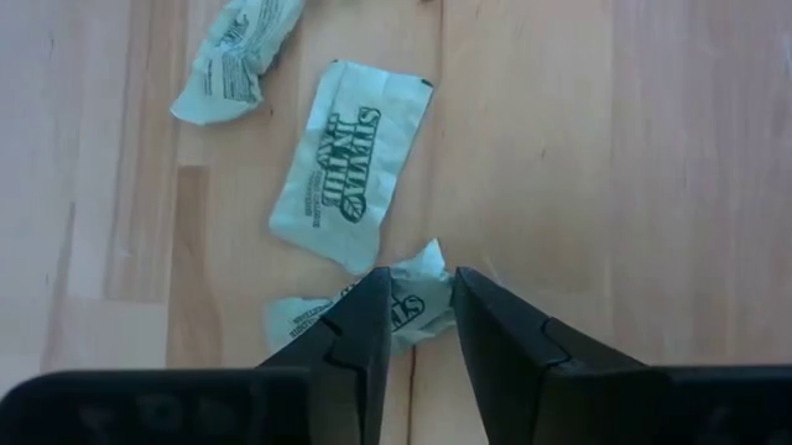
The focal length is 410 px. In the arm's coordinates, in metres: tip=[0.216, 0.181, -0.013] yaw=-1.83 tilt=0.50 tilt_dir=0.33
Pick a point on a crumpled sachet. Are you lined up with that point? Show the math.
Crumpled sachet: pixel (420, 294)
Spot straight below the gripper: (433, 288)
Gap right in the picture ≈ -0.003 m
Gap up in the picture ≈ -0.002 m
Picture right, in the arm's axes = (cos(yaw), sin(yaw)) = (cos(-1.83), sin(-1.83)) = (-0.256, -0.967)
Picture up, in the arm's axes = (-sin(yaw), cos(yaw)) = (0.967, -0.256)
Move = gap right × picture right + gap up × picture up = -0.003 × (-0.256, -0.967) + (-0.002) × (0.967, -0.256) = (-0.001, 0.003) m
New position = tip + move = (0.216, 0.181) + (-0.001, 0.003) = (0.215, 0.184) m
Distance to move = √((-0.001)² + 0.003²) = 0.003 m
Lined up (within 0.02 m)? 0.003 < 0.02, so yes
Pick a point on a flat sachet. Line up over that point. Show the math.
Flat sachet: pixel (350, 167)
Spot straight below the gripper: (433, 288)
Gap right in the picture ≈ -0.023 m
Gap up in the picture ≈ 0.033 m
Picture right, in the arm's axes = (cos(yaw), sin(yaw)) = (cos(-1.83), sin(-1.83)) = (-0.256, -0.967)
Picture up, in the arm's axes = (-sin(yaw), cos(yaw)) = (0.967, -0.256)
Move = gap right × picture right + gap up × picture up = -0.023 × (-0.256, -0.967) + 0.033 × (0.967, -0.256) = (0.038, 0.014) m
New position = tip + move = (0.216, 0.181) + (0.038, 0.014) = (0.254, 0.195) m
Distance to move = √(0.038² + 0.014²) = 0.040 m
Already lined up (within 0.02 m)? 0.040 ≥ 0.02, so no
